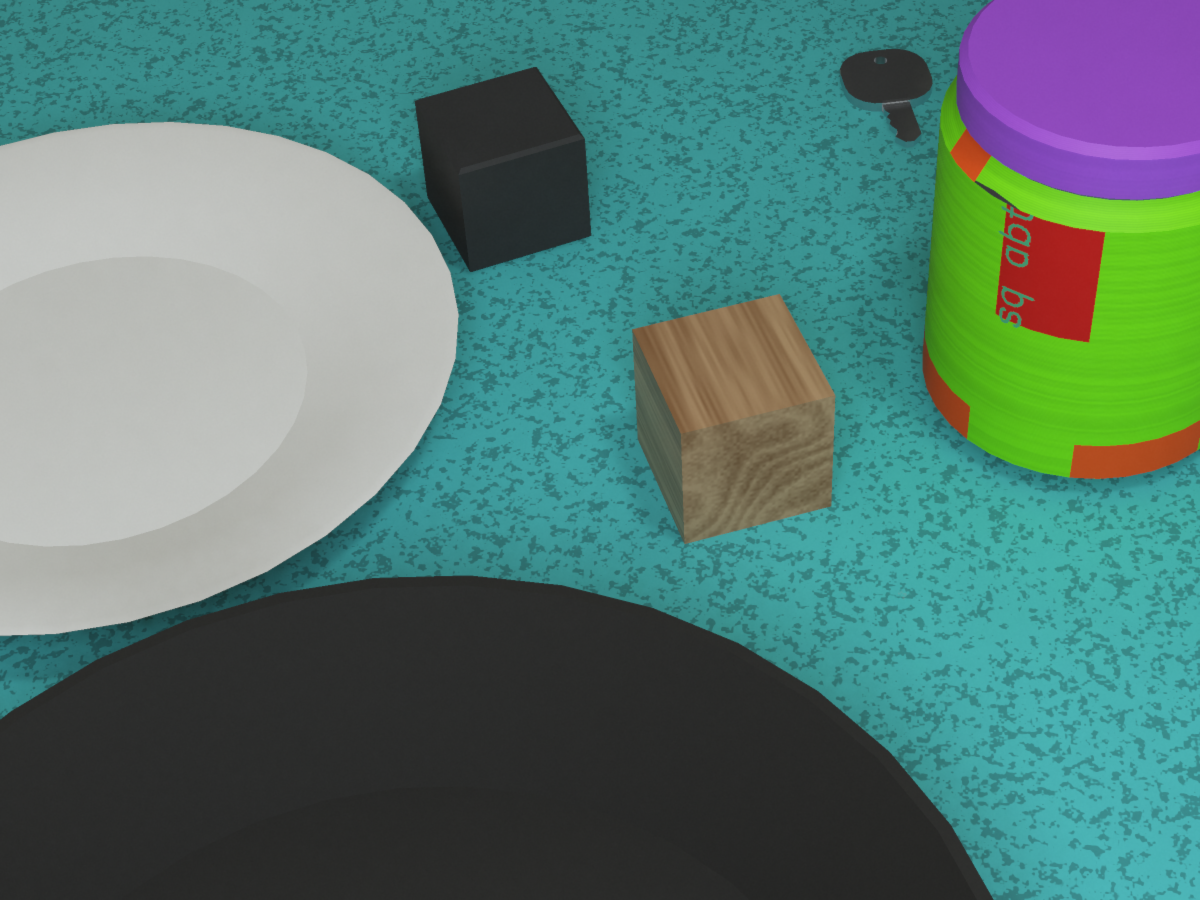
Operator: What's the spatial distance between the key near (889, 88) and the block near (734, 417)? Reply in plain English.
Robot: About 18.7 centimetres, straight-line.
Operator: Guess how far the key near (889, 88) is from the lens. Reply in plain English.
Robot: Estimated at 67.5 centimetres.
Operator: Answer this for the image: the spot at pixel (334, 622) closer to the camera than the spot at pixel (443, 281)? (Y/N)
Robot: Y
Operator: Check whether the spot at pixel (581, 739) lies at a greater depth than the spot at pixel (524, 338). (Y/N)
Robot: N
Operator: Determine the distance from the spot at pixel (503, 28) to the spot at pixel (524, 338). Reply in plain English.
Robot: Close to 14.8 centimetres.
